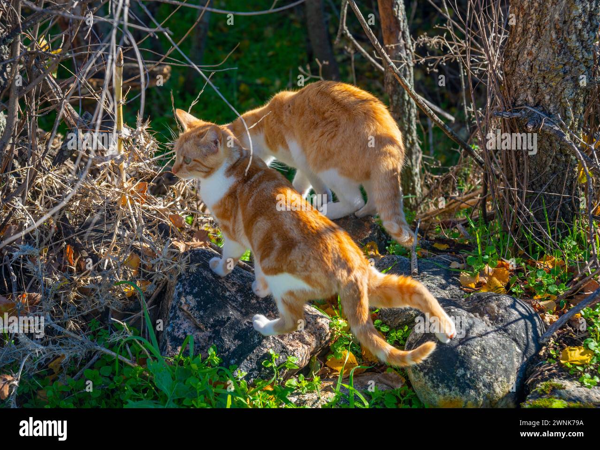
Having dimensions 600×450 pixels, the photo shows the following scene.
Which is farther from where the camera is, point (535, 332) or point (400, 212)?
point (400, 212)

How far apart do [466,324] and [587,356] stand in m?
0.78

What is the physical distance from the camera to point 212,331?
3.98m

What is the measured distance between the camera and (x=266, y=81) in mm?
9095

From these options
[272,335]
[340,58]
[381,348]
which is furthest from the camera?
[340,58]

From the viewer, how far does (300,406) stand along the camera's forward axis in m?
3.63

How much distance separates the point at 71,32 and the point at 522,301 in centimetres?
393

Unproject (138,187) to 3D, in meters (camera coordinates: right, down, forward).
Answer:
(-1.37, -0.32, 4.69)

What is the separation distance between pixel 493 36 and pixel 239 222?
2610mm

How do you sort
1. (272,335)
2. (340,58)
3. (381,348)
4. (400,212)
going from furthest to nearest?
(340,58), (400,212), (272,335), (381,348)

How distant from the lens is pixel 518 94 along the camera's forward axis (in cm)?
443

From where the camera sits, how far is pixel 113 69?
2870 millimetres

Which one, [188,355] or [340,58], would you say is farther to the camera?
[340,58]

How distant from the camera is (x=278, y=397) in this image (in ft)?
11.9

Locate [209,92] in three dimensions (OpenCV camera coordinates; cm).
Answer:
(-146, -213, 890)

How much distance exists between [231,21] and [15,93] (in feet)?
6.10

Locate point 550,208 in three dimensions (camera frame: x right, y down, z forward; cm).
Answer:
(206, -14, 455)

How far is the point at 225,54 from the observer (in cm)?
953

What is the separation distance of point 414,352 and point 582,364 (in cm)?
121

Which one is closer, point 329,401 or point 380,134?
point 329,401

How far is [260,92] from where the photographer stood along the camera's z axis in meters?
9.04

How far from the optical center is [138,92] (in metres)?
8.64

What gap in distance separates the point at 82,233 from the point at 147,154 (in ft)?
2.78
